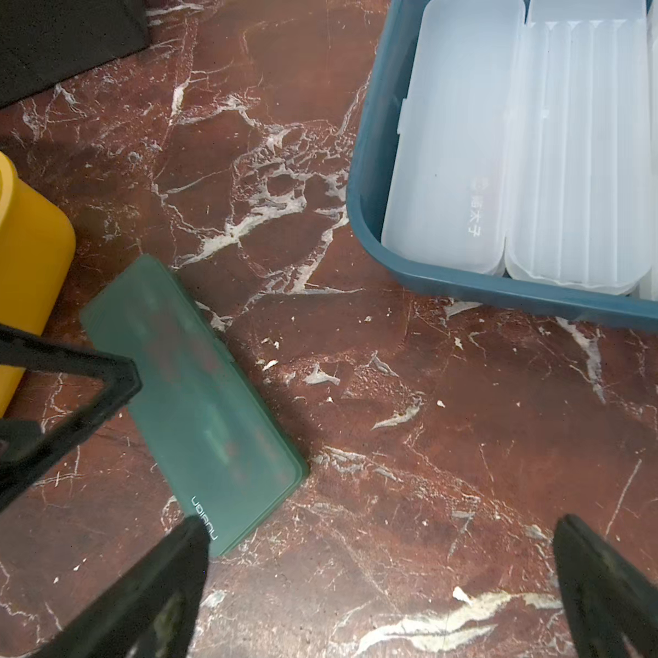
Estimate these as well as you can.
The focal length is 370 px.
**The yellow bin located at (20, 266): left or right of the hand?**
Left

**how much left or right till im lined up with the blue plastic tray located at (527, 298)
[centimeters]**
Right 7.3 cm

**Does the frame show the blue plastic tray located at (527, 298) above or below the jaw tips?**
Above

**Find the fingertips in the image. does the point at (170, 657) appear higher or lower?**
Lower

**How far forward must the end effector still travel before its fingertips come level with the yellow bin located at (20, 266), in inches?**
7.6 in

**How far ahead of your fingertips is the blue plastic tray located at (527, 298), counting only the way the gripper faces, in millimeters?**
108 mm

